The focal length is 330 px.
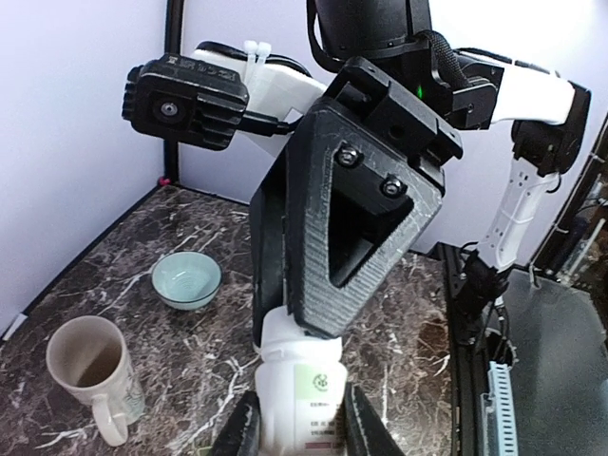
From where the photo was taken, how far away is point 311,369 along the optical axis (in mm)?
84

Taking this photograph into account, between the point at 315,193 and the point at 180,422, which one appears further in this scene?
the point at 180,422

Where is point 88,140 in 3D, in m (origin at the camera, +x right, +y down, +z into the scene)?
(-0.396, -0.171, 0.521)

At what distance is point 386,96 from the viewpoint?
4.60 inches

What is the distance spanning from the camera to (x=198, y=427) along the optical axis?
1.161ft

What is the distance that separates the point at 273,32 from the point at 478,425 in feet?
2.70

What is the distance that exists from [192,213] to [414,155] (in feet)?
2.14

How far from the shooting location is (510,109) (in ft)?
0.79

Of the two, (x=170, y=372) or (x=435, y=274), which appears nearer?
(x=170, y=372)

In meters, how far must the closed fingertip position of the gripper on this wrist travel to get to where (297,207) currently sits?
0.06

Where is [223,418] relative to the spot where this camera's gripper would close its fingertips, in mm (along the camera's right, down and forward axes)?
(-97, 193, 279)

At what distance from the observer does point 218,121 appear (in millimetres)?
131

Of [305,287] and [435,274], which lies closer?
[305,287]

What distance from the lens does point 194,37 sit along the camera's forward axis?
2.130ft

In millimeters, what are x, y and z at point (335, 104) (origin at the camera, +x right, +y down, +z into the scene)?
(16, -49, 121)

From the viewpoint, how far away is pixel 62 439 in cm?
28.4

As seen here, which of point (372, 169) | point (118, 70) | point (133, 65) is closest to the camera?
point (372, 169)

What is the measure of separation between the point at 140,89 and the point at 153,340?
1.401 ft

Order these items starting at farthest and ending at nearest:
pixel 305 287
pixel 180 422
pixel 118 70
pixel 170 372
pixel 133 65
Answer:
pixel 133 65
pixel 118 70
pixel 170 372
pixel 180 422
pixel 305 287

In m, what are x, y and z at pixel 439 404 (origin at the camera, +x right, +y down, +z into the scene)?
(0.221, 0.270, 0.420)

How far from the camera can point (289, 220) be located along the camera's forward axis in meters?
0.11

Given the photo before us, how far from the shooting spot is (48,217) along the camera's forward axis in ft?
1.53

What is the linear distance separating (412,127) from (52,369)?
0.37m

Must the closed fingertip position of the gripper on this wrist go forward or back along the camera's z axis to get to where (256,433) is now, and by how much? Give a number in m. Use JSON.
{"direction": "back", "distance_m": 0.019}

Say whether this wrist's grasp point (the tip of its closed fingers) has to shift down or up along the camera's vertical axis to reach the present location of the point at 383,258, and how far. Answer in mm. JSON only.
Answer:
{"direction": "up", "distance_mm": 44}

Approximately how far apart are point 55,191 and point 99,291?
0.645ft

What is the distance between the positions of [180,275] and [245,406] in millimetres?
470
